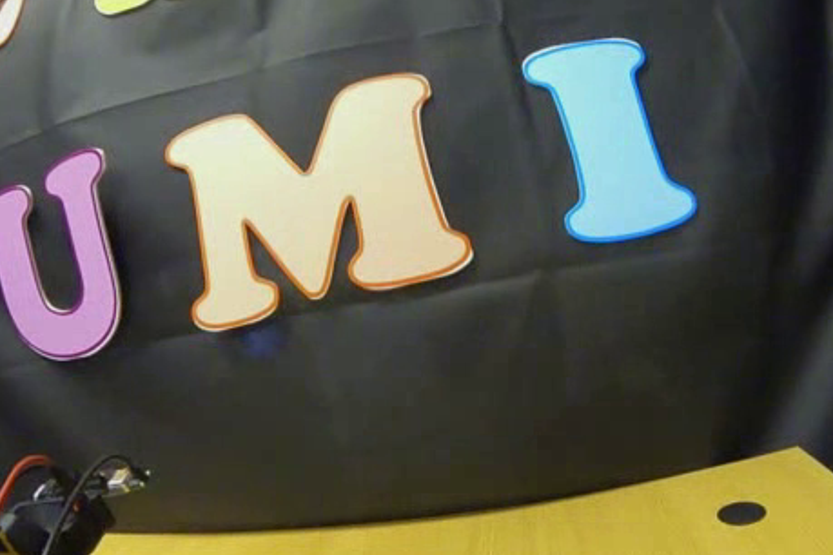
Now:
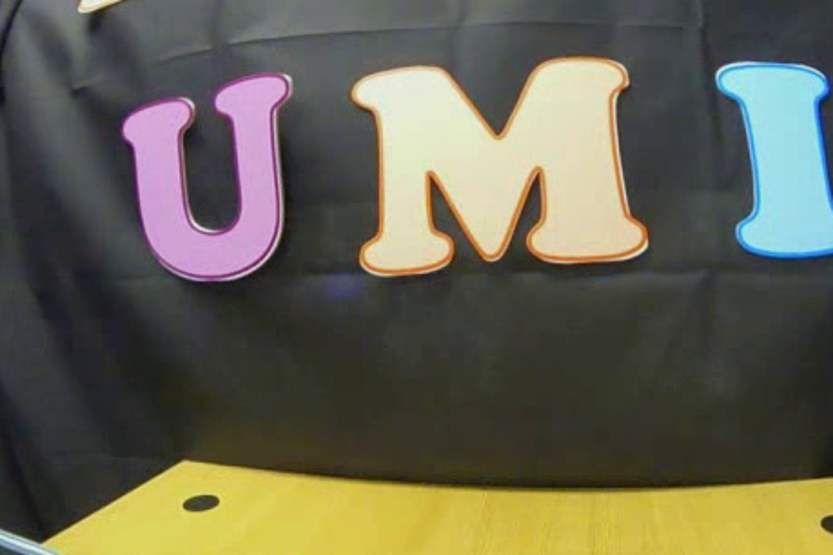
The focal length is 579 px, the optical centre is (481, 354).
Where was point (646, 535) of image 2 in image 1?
[529, 554]
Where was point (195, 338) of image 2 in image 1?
[72, 416]
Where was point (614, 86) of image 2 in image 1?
[416, 99]
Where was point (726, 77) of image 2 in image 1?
[533, 66]
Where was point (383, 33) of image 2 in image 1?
[192, 89]
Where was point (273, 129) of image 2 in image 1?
[96, 204]
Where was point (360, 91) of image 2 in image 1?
[172, 152]
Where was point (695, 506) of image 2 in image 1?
[581, 516]
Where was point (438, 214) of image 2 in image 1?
[259, 261]
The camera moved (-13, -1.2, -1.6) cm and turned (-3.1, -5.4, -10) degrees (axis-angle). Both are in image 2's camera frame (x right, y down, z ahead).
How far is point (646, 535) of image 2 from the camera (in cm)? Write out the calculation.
Match in image 1: (529, 554)
Lens distortion: too large to triangulate
Depth by eye ~ 64.2 cm
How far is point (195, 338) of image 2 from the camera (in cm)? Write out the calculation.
Match in image 1: (72, 416)
Lens distortion: too large to triangulate
Depth by eye ~ 80.0 cm
